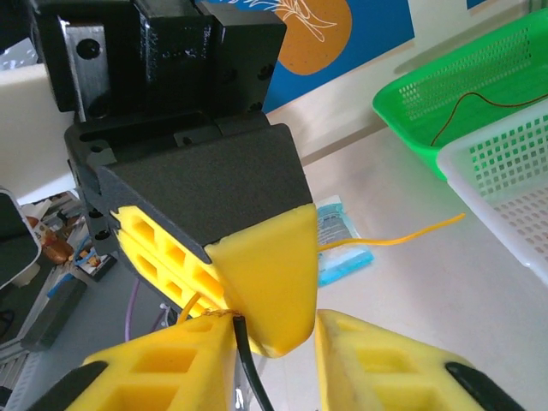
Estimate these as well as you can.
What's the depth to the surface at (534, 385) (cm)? 31.8 cm
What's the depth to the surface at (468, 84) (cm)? 64.2 cm
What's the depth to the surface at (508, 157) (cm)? 44.5 cm
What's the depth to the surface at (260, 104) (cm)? 12.5 cm
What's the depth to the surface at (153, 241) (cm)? 9.7 cm
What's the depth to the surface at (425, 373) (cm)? 6.1 cm
